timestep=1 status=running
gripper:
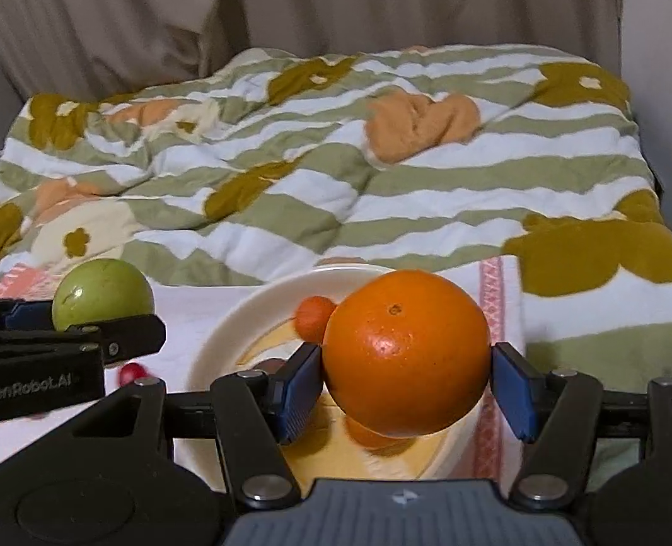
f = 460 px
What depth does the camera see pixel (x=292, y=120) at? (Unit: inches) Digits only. 39.2
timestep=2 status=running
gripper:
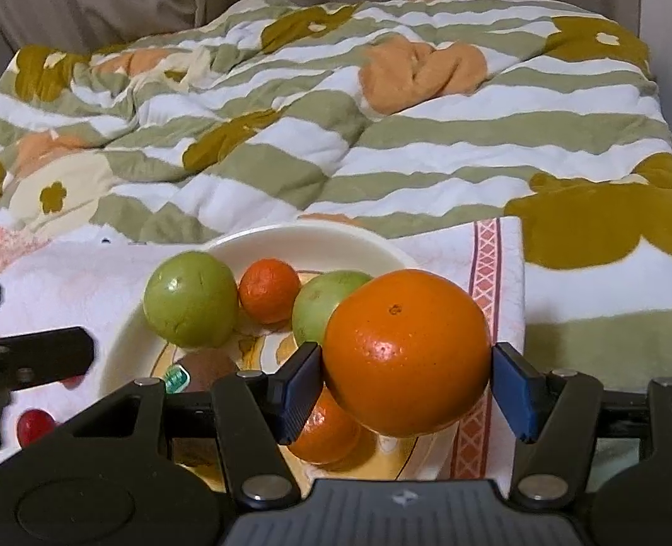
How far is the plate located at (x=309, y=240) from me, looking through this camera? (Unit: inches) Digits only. 11.0
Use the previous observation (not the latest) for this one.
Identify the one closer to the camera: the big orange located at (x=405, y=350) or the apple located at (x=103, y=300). big orange
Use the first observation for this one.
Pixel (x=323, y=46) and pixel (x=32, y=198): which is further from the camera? pixel (x=323, y=46)
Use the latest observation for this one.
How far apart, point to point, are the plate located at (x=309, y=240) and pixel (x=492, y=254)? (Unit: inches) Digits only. 4.4
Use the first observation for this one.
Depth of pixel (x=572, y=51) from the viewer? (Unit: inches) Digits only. 45.5
